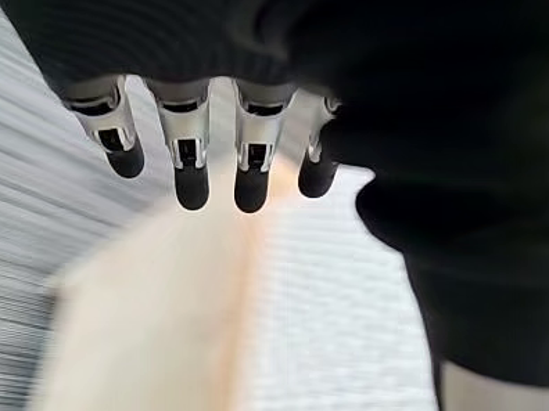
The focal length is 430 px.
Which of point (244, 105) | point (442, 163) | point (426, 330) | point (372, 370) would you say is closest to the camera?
point (442, 163)

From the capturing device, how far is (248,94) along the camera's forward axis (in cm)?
13.2

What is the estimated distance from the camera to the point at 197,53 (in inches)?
2.92

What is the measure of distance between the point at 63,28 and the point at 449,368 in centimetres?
8.3

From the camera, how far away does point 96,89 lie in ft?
0.315

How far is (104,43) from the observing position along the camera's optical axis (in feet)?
0.242

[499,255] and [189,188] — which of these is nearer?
[499,255]

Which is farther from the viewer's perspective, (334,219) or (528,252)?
(334,219)

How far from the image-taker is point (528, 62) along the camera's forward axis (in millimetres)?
45

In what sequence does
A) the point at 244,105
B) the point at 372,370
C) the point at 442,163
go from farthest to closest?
the point at 372,370 → the point at 244,105 → the point at 442,163

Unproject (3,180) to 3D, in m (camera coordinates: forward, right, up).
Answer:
(0.541, -0.350, 0.033)

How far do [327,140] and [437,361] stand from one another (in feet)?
0.140

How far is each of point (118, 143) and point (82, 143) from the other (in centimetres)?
55.2

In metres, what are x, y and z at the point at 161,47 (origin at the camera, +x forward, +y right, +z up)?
(0.073, -0.019, 0.025)

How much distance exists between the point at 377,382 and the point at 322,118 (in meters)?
0.150

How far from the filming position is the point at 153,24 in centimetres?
6.8

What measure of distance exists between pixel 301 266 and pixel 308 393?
7.4 cm

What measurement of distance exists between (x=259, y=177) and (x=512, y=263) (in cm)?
13.7

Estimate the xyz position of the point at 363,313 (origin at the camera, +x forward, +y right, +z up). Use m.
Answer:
(0.223, 0.046, -0.056)

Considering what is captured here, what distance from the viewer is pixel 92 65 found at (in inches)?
3.13

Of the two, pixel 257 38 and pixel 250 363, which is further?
pixel 250 363

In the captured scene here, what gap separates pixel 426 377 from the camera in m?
0.192

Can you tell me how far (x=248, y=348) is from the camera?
246mm
